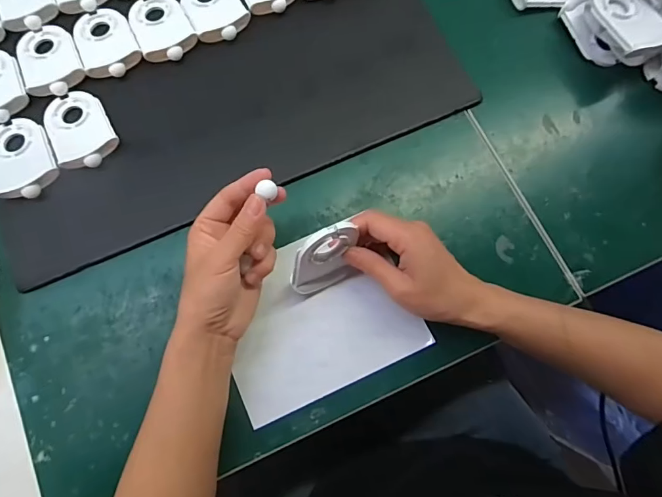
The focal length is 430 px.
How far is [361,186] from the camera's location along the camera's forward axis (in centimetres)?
42.9

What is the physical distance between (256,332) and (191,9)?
34.9cm

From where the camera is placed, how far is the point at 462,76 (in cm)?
46.2

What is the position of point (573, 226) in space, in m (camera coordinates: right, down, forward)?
(0.231, -0.022, 0.424)

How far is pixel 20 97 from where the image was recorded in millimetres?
418

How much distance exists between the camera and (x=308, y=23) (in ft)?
1.533

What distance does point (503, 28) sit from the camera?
0.486 m

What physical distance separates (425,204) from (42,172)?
0.368 metres

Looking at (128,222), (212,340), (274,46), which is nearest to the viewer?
(212,340)

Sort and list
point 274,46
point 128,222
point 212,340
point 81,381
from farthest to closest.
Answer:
point 274,46
point 128,222
point 81,381
point 212,340

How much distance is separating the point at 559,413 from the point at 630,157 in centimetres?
70.5

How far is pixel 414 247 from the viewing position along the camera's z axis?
33.9 centimetres

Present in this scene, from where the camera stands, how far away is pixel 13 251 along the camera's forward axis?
1.284ft

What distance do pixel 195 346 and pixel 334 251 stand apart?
5.15 inches

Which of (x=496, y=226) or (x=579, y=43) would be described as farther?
(x=579, y=43)

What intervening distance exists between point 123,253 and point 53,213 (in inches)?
2.99

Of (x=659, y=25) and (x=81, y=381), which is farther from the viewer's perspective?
(x=659, y=25)

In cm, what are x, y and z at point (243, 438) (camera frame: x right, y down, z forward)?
(-7.3, 15.7, 36.1)

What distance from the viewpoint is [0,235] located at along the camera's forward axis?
1.292 ft

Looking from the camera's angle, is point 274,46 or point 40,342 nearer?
point 40,342

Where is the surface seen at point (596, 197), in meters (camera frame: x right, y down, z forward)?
(0.258, -0.050, 0.432)

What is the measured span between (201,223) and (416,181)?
0.705 feet

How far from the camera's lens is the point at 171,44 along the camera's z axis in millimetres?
441
